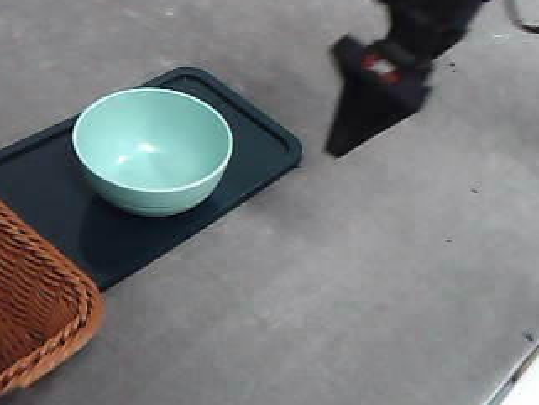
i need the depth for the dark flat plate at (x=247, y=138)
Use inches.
27.3
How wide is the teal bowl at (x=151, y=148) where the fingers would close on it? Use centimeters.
11.9
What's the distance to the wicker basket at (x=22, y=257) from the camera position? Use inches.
19.6
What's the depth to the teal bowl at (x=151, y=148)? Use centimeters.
64.5
